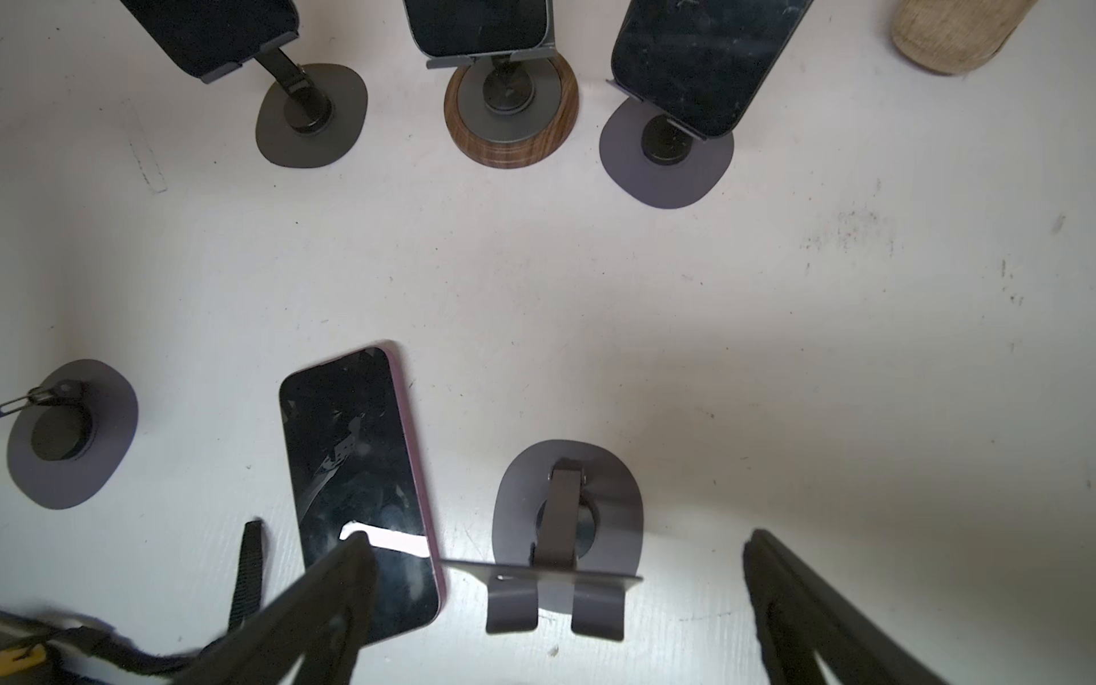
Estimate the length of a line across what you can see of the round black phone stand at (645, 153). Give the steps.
Actual size ≈ 8.4 cm
Edge pixels: (600, 136), (718, 180)
Apparent size = √((718 - 600)² + (180 - 136)²) = 126 px
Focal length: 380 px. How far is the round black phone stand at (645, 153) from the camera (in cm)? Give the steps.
Depth = focal length · actual size / apparent size = 380 · 8.4 / 126 = 25.3 cm
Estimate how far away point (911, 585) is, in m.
0.197
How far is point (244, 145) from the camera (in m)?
0.292
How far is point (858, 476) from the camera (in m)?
0.210
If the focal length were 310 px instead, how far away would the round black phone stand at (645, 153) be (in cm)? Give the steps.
Depth = focal length · actual size / apparent size = 310 · 8.4 / 126 = 20.7 cm
